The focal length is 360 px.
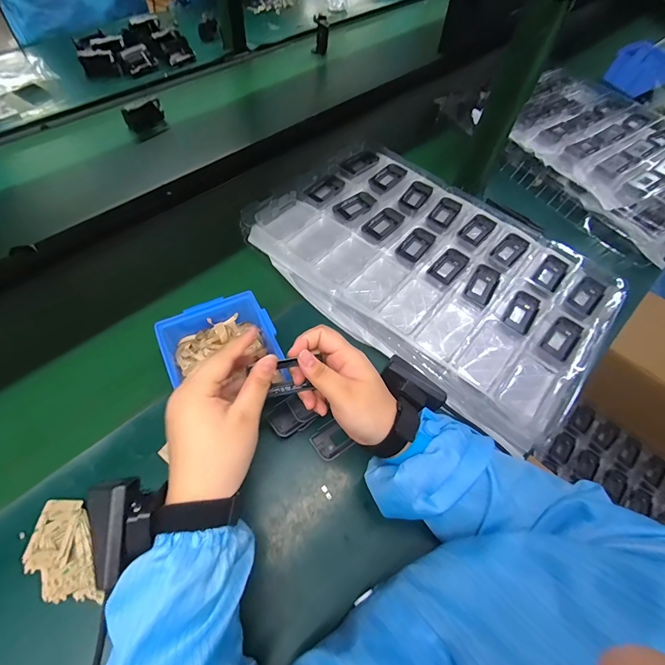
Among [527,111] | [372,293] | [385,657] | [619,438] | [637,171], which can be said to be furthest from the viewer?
[619,438]

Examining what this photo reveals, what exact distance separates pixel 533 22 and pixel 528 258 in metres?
0.289

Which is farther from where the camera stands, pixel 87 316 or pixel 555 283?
pixel 87 316

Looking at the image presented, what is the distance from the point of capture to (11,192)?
2.234ft

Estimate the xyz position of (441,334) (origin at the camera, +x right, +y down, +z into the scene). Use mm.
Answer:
(143, 3, 472)

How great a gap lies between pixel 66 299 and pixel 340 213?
0.495 m

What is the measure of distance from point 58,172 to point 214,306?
57.8cm

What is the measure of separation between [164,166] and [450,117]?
652 millimetres

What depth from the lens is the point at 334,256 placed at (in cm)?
52.8

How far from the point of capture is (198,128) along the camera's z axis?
0.834m

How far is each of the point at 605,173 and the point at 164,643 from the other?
83.6 cm

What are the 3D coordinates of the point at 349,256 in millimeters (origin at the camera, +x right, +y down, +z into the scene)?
(26, -112, 531)

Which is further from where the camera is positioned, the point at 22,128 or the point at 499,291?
the point at 22,128

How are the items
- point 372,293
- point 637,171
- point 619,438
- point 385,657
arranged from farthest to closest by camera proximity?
1. point 619,438
2. point 637,171
3. point 372,293
4. point 385,657

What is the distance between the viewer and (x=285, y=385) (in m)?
0.355

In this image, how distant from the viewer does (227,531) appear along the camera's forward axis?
270mm

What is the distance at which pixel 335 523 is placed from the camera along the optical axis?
38.9 centimetres

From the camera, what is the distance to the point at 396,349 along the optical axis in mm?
474

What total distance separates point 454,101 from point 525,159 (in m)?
0.205

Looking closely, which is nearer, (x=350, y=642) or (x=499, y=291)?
(x=350, y=642)

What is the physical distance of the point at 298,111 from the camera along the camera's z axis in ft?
3.263

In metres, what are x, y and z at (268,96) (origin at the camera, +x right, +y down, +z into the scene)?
(-0.163, -0.602, 0.916)

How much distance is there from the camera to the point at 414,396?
36.3 cm
